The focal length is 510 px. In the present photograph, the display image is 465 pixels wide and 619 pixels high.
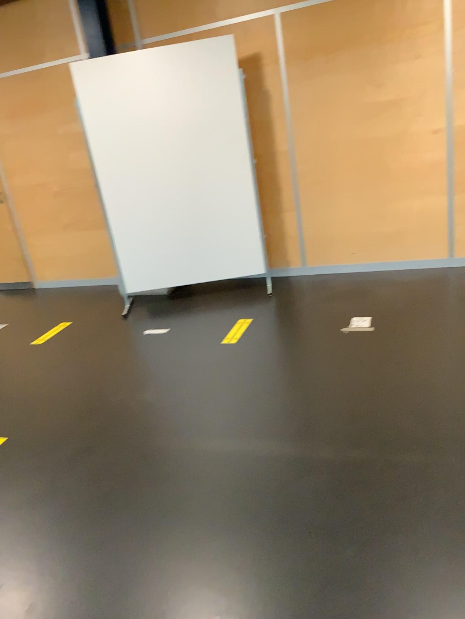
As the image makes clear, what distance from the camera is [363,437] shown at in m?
2.26

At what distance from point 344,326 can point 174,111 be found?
2.04m

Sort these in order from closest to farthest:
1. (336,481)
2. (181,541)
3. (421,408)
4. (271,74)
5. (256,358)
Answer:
(181,541)
(336,481)
(421,408)
(256,358)
(271,74)

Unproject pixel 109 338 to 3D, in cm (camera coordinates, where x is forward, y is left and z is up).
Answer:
(382, 91, -27)

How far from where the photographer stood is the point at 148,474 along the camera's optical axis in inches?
89.1

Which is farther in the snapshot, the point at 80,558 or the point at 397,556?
the point at 80,558

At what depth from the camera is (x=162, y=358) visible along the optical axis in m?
3.36

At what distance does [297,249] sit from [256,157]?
858 mm

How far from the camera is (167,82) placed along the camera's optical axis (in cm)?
379

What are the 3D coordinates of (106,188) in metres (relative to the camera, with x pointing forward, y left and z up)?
(4.07, 0.99, 0.91)

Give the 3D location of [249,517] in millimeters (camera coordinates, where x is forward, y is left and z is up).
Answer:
(1921, -68, -804)

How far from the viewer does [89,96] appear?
3846mm

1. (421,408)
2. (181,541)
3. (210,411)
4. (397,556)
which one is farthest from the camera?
(210,411)

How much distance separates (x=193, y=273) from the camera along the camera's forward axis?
4328mm

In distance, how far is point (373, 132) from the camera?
392cm

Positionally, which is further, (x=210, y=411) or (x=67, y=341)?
(x=67, y=341)

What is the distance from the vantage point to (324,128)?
4.02 metres

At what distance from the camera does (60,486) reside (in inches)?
89.8

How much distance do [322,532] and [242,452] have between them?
0.58 metres

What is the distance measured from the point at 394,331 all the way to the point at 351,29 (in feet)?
7.33

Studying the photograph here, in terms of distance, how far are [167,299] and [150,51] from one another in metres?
1.94

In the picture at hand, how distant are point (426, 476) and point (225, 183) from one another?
276 centimetres

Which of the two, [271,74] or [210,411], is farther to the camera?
[271,74]
